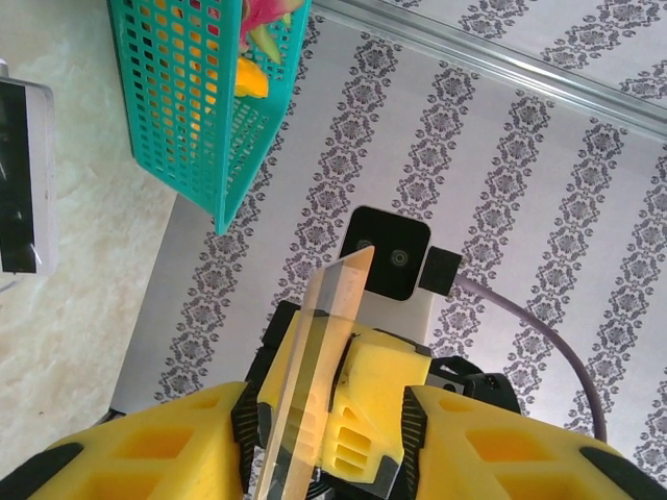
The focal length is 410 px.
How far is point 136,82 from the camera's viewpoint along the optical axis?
0.331 metres

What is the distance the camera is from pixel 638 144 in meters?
0.670

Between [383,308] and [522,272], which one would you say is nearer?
[383,308]

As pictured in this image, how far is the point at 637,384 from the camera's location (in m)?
0.683

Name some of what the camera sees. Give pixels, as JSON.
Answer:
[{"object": "card", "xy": [324, 355]}]

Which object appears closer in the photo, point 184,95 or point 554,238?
point 184,95

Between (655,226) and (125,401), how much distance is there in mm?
914

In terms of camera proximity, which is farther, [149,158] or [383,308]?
[149,158]

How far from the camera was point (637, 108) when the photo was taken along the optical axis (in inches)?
25.24

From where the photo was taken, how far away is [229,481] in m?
0.073

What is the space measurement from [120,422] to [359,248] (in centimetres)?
15.0

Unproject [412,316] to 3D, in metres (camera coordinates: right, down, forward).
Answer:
(0.041, 0.030, 0.199)

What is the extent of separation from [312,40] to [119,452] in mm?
701

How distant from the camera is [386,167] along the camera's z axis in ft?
2.172

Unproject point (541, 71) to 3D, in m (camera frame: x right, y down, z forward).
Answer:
(0.335, -0.284, 0.632)

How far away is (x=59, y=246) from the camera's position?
0.330 m

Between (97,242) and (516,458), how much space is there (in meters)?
0.411

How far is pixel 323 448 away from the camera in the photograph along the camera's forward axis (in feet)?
0.439
